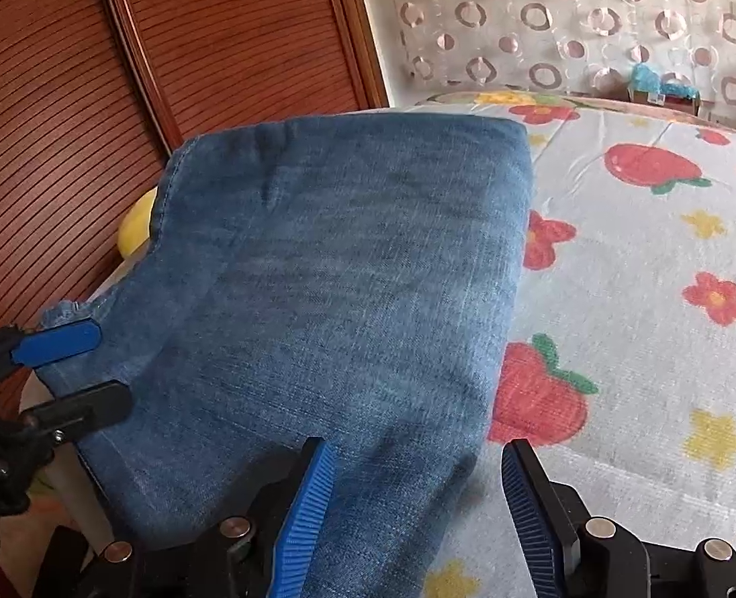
Of the spot at (x=685, y=327) and the spot at (x=107, y=263), the one sitting further away is the spot at (x=107, y=263).
The front-to-back separation from the spot at (x=483, y=266) back to the spot at (x=643, y=61) is 48 inches.
Between the spot at (x=107, y=263) and the spot at (x=595, y=46), the distance is 81 inches.
The Euclidean distance from the spot at (x=483, y=266) to the spot at (x=579, y=273) measures 2 inches.
